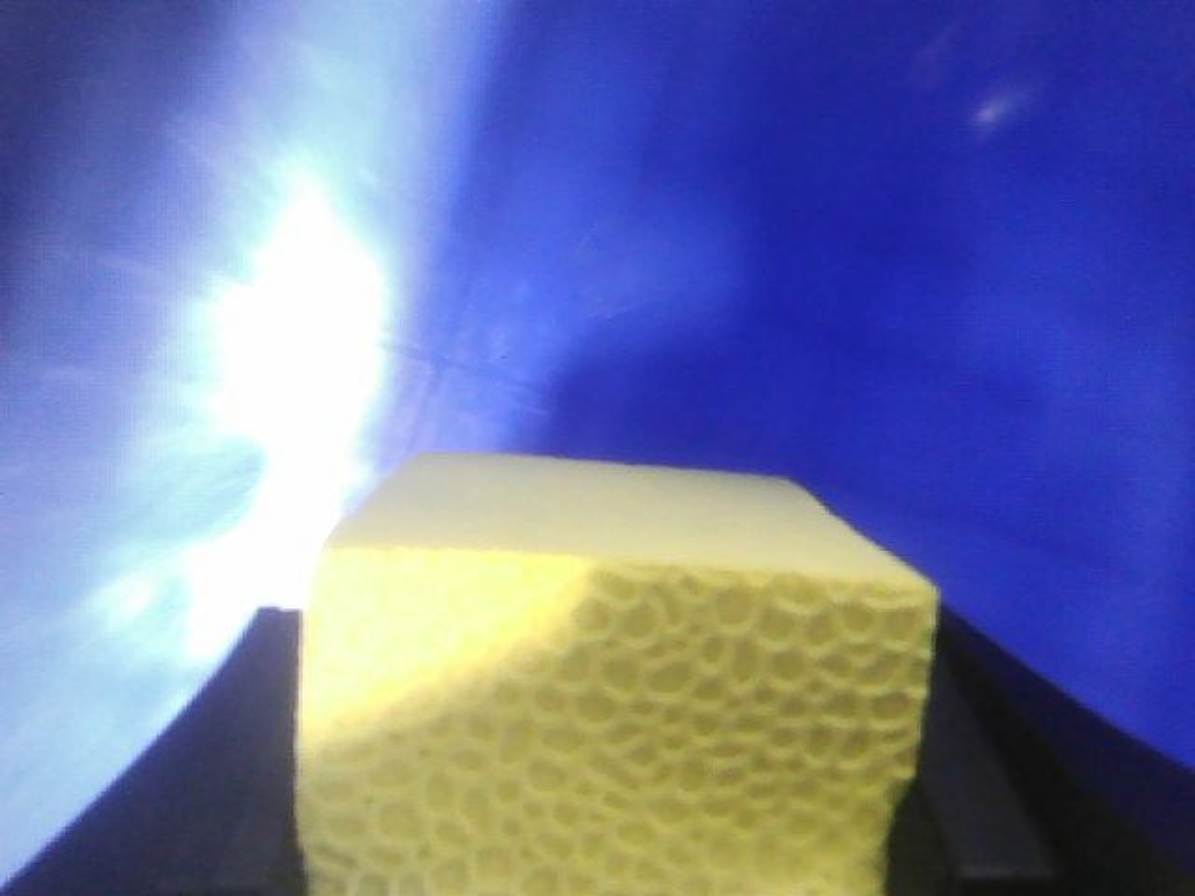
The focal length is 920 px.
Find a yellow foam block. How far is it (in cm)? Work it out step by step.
Position in the image: (590, 680)
Opposite edges: (301, 675), (925, 675)
Apparent size = 925 − 301 = 624 px
Actual size ≈ 5.7 cm
Distance = focal length × actual size / apparent size = 920 × 5.7 / 624 = 8.4 cm
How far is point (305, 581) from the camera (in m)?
0.19
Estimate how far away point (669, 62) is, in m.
0.21
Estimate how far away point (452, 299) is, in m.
0.20
